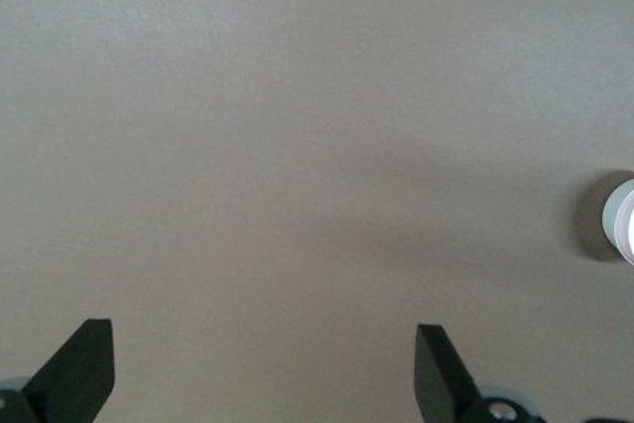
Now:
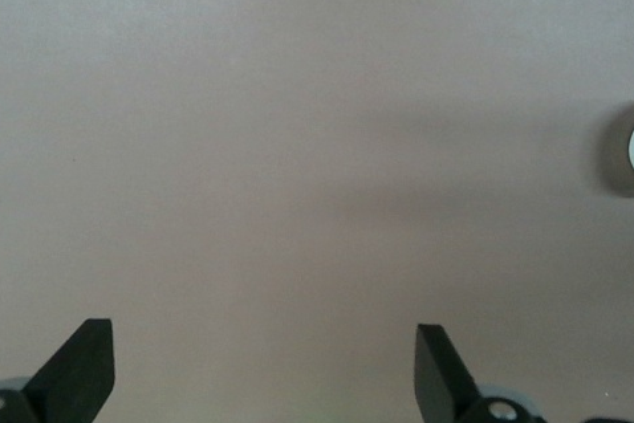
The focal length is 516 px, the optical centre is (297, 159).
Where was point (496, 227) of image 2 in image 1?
[469, 274]
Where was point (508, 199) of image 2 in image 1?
[484, 248]
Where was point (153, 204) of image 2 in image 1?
[138, 210]
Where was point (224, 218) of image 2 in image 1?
[207, 232]
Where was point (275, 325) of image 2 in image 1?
[242, 344]
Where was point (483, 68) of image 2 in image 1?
[474, 119]
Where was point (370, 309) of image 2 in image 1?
[338, 340]
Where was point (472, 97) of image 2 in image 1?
[461, 146]
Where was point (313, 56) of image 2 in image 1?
[314, 87]
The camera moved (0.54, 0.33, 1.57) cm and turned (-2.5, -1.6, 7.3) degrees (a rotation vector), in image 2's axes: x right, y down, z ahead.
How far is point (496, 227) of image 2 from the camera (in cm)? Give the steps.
In image 1: (469, 274)
Lens distortion: small
With the camera's turn undone = (469, 274) rotated by (2.5, 1.6, -7.3) degrees = (496, 228)
Disparity in y = 228 - 227 = 1 px, too small to triangulate
Depth ≈ 63.6 cm
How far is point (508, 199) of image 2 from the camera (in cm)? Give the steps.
In image 1: (484, 248)
Lens distortion: small
With the camera's turn undone = (484, 248) rotated by (2.5, 1.6, -7.3) degrees = (508, 200)
Disparity in y = 200 - 199 = 1 px, too small to triangulate
Depth ≈ 62.9 cm
